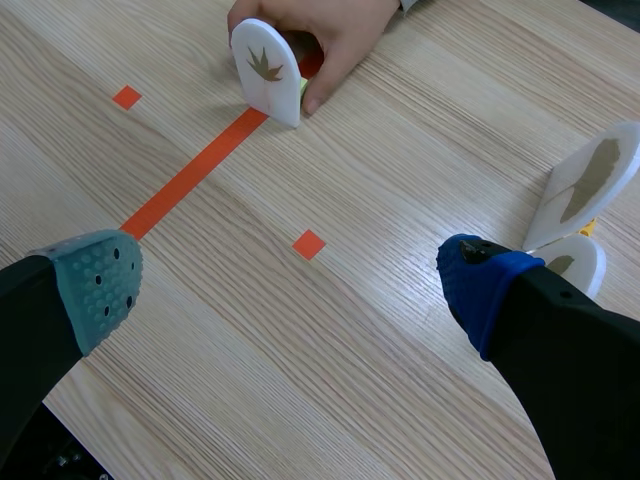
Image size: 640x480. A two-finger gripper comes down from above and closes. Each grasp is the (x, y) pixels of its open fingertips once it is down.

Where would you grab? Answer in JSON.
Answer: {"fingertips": [[228, 37], [305, 83]]}

